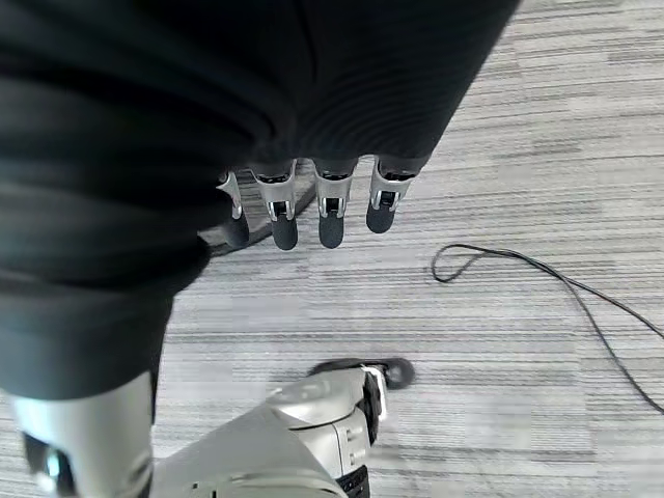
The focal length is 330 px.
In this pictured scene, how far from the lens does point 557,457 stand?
1.733ft

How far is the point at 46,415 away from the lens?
70 mm

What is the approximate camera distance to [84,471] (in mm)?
76

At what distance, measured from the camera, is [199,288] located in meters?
0.66

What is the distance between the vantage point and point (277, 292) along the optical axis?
0.64 m

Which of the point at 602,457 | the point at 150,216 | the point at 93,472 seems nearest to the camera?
the point at 150,216

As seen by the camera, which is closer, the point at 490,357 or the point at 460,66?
the point at 460,66

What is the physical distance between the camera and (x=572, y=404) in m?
0.54

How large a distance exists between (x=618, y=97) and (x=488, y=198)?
336 mm

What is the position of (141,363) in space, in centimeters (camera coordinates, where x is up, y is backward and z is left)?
(-2.3, -7.6, 4.0)

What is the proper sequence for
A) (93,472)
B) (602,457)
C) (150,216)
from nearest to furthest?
(150,216)
(93,472)
(602,457)

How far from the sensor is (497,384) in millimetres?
556

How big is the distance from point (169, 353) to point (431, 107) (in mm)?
681

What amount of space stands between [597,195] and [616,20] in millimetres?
424

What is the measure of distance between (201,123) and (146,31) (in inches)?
0.68

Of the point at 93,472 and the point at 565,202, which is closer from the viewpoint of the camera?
the point at 93,472

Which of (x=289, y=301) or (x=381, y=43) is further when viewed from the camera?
(x=289, y=301)

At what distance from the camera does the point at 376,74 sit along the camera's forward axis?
66mm

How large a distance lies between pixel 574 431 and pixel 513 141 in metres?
0.52

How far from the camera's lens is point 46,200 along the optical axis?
0.147 feet

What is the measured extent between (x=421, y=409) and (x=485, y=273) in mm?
264

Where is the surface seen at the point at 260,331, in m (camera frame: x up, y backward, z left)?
(-0.127, -0.624, 0.106)

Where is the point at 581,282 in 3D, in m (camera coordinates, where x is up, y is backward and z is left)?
(-0.031, -0.569, -0.460)
